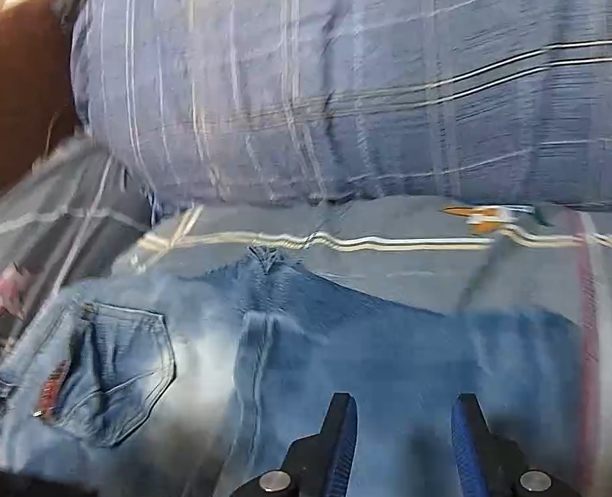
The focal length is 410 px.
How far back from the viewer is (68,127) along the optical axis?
1.782 ft

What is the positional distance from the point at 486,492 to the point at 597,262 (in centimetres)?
19.7

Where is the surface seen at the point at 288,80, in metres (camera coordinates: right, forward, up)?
(-0.021, 0.334, 0.147)

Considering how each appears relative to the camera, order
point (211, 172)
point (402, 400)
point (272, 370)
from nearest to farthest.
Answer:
point (402, 400) → point (272, 370) → point (211, 172)

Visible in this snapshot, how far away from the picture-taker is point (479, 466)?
2.91 inches

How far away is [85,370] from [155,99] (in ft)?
1.015

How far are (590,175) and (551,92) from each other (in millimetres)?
69

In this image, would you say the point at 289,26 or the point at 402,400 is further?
the point at 289,26

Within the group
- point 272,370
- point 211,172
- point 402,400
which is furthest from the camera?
point 211,172

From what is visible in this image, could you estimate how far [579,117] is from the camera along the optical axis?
22.4cm

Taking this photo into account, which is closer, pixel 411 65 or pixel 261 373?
pixel 261 373

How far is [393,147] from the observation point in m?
0.308

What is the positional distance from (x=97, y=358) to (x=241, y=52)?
0.287m

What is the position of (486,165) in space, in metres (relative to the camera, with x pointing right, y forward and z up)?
(0.133, 0.276, 0.065)

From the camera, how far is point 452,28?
0.251 m

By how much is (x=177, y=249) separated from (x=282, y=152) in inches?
6.43

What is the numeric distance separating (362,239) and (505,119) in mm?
141

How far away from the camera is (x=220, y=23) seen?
0.354m

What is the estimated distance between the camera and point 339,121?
1.059ft

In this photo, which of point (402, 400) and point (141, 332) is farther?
point (141, 332)

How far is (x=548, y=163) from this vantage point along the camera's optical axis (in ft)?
0.820

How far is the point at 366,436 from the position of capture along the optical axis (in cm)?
14.4

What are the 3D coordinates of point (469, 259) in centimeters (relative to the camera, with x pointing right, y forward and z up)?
(10.4, 24.3, -0.6)
